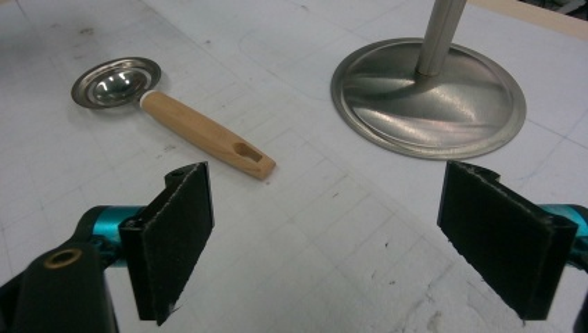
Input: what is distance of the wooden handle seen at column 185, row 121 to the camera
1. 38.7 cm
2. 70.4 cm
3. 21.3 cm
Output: 3
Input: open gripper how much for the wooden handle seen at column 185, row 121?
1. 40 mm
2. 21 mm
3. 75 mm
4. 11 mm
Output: 2
